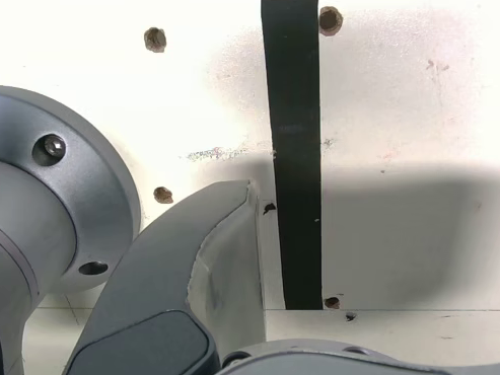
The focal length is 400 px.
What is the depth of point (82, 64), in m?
0.15
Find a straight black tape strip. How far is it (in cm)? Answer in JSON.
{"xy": [289, 16], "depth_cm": 14.0}
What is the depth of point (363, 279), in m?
0.20
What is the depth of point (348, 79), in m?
0.15
